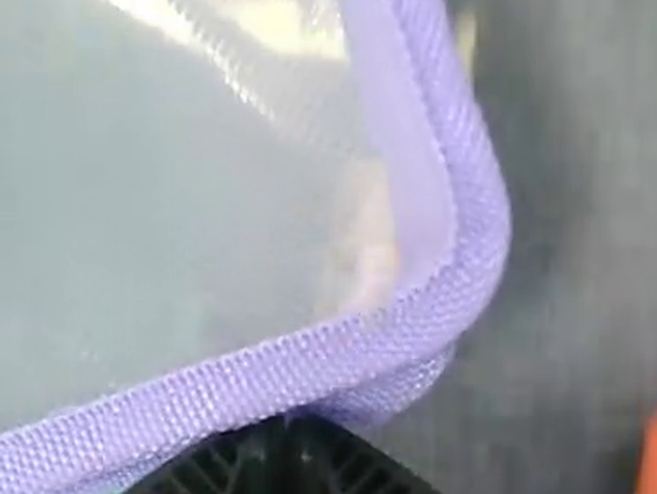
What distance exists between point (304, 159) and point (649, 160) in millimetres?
70

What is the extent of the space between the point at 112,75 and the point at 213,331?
2.30 inches

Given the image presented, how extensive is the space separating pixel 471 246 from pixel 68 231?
0.282 feet

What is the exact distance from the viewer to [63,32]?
0.175 meters

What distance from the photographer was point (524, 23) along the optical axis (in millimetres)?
170

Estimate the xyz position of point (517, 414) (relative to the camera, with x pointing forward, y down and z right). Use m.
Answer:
(0.155, 0.033, 0.037)

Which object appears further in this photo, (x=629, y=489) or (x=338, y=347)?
(x=629, y=489)

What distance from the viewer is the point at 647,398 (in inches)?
6.09

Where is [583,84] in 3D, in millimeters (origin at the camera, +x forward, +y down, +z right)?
(167, -33, 53)

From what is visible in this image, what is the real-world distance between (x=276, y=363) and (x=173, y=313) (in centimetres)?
4.8

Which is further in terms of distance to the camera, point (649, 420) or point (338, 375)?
point (649, 420)

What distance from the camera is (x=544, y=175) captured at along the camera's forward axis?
164 millimetres

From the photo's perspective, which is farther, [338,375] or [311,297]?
[311,297]

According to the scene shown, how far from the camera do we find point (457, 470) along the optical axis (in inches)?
6.06

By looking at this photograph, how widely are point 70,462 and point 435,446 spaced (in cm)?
7.0

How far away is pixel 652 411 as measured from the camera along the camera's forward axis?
154 millimetres

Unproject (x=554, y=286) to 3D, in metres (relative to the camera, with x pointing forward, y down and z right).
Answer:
(0.160, 0.008, 0.046)

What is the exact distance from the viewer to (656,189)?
162mm

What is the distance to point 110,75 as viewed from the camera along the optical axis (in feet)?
0.567

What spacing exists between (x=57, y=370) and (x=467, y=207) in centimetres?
8.9

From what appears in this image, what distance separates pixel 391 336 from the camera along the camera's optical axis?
0.404 ft
